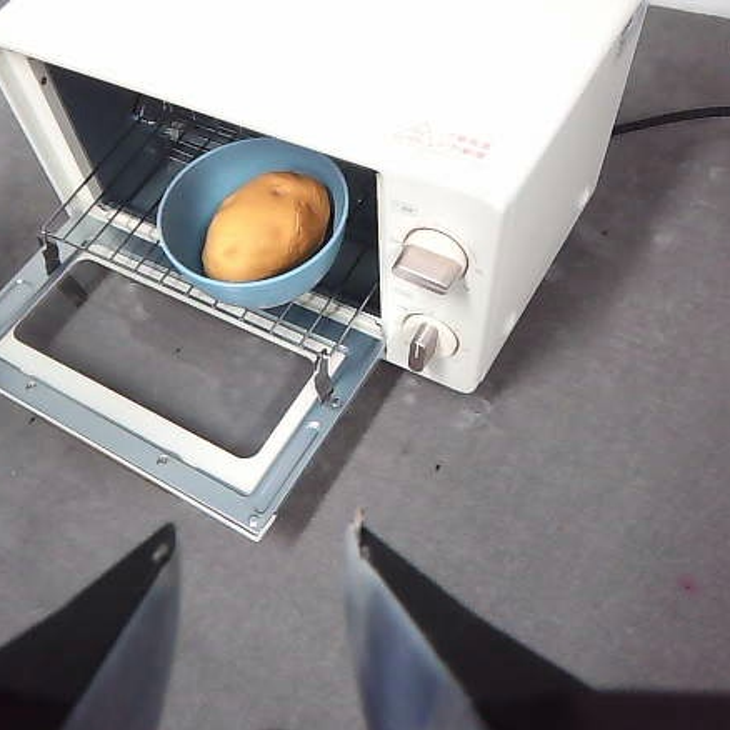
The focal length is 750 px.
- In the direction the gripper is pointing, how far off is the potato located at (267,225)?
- 340 millimeters.
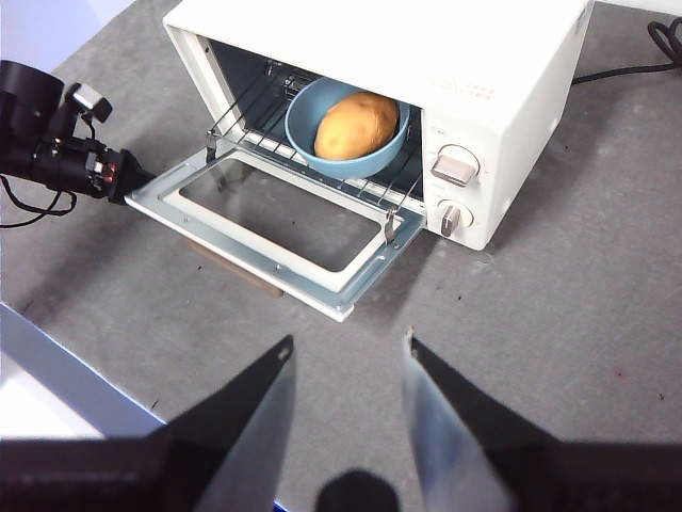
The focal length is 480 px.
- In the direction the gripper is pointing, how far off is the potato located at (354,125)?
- 347 millimeters.
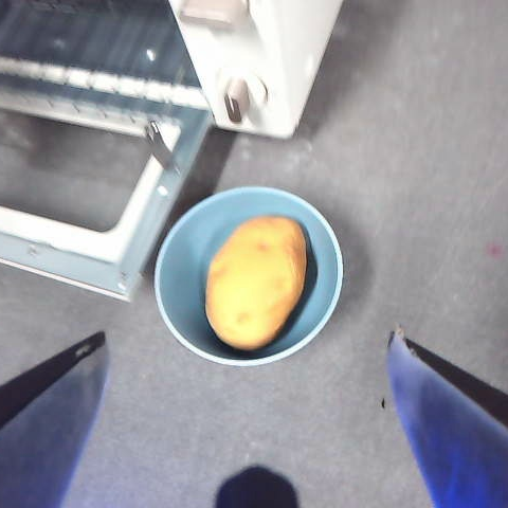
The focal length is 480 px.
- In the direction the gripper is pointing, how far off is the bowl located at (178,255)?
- 193 millimeters.
